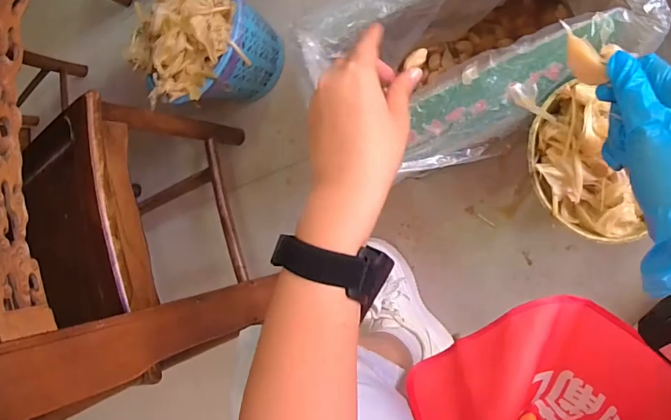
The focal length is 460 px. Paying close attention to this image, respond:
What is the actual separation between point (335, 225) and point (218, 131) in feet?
2.145

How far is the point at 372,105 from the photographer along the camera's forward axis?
0.304 m

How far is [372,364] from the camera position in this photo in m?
0.449

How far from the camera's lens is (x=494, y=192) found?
0.755 meters

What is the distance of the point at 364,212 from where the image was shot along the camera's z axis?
298 mm

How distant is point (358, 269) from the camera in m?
0.298

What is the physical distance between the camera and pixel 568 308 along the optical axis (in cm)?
47.1

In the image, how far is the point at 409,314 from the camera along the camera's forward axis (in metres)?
0.743

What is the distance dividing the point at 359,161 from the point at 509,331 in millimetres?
290

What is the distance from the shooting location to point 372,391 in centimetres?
40.9

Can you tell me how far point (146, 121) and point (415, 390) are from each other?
1.889ft

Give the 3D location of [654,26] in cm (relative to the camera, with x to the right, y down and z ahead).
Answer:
(34.6, -20.6, 39.0)

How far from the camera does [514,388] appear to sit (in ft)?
1.379

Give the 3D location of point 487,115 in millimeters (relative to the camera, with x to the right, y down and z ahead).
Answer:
(186, -117, 533)

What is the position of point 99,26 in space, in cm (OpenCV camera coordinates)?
(-81.0, -52.1, 125.5)
